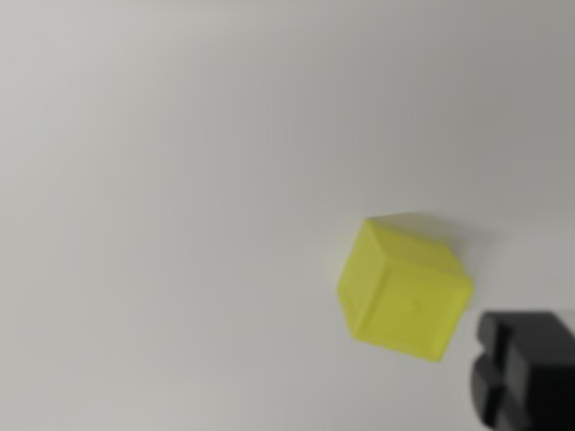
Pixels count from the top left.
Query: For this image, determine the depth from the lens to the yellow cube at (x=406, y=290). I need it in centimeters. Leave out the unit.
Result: 37.6
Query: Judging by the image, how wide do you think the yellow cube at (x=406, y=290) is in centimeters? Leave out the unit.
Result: 7.2
